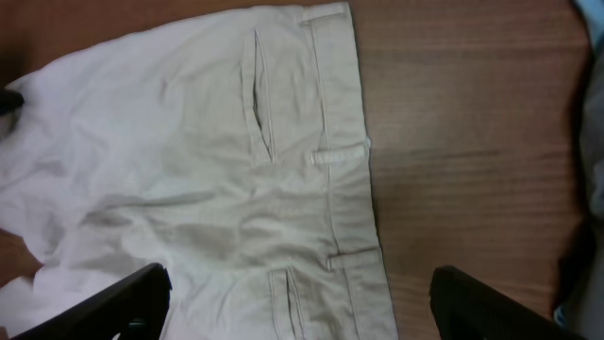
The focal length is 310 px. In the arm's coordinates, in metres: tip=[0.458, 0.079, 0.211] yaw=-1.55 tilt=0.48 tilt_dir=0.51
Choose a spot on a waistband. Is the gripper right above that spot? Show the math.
Waistband: pixel (333, 85)
Spot straight below the gripper: (351, 202)
Error right in the picture ≈ -0.020 m
Error up in the picture ≈ 0.117 m
Picture right, in the arm's axes = (cos(yaw), sin(yaw)) = (cos(-1.55), sin(-1.55)) = (0.021, -1.000)
Picture up, in the arm's axes = (-sin(yaw), cos(yaw)) = (1.000, 0.021)
Move = error right * picture right + error up * picture up = -0.020 * (0.021, -1.000) + 0.117 * (1.000, 0.021) = (0.117, 0.022) m
Goal = tip + move = (0.458, 0.079) + (0.117, 0.022) = (0.575, 0.101) m
Distance to move = sqrt(0.117^2 + 0.022^2) = 0.119 m
Lined up (within 0.02 m)? 0.119 >= 0.02, so no
